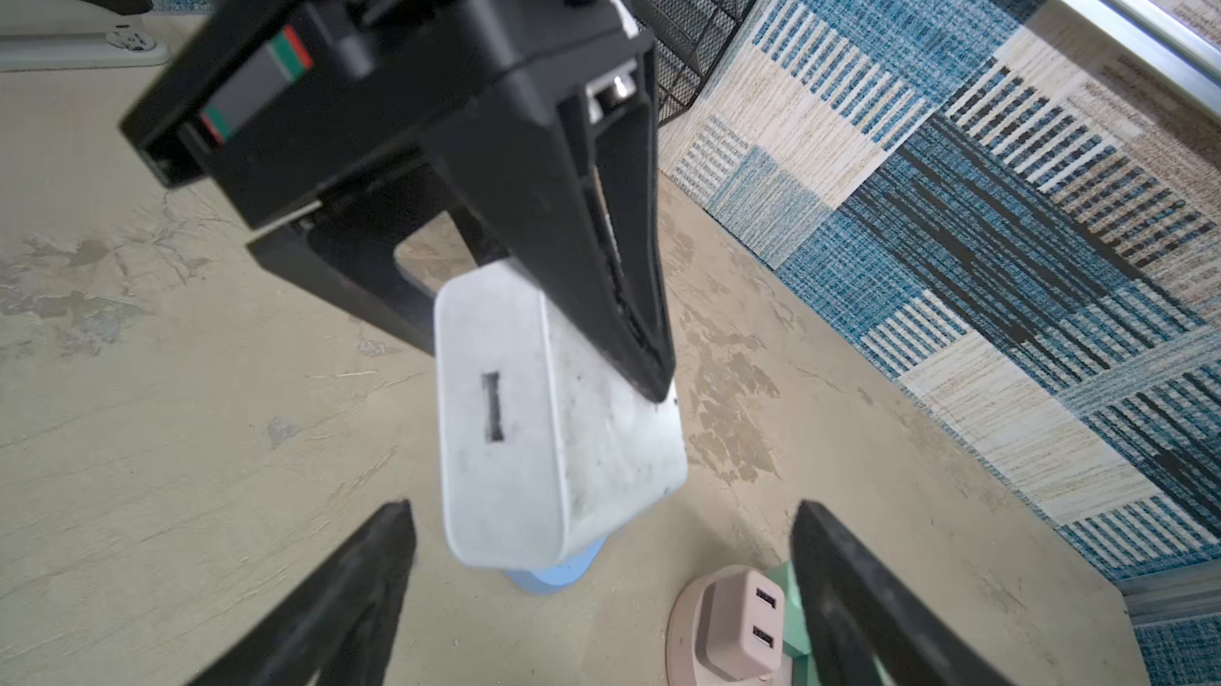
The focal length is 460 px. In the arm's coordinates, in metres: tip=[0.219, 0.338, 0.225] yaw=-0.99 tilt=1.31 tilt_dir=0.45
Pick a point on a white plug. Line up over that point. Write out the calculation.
White plug: pixel (558, 437)
Going straight down, the gripper lands at: (605, 538)
Gap right in the picture: about -0.017 m
Gap up in the picture: about 0.009 m
Picture right, in the arm's axes = (cos(yaw), sin(yaw)) = (cos(-0.99), sin(-0.99)) = (0.549, -0.836)
Picture up, in the arm's axes = (-sin(yaw), cos(yaw)) = (0.836, 0.549)
Move = gap right * picture right + gap up * picture up = -0.017 * (0.549, -0.836) + 0.009 * (0.836, 0.549) = (-0.002, 0.019) m
New position = tip + move = (0.219, 0.338) + (-0.002, 0.019) = (0.217, 0.357) m
Length of the move = sqrt((-0.002)^2 + 0.019^2) = 0.019 m
Lined up before the move (within 0.02 m)? 0.019 < 0.02, so yes
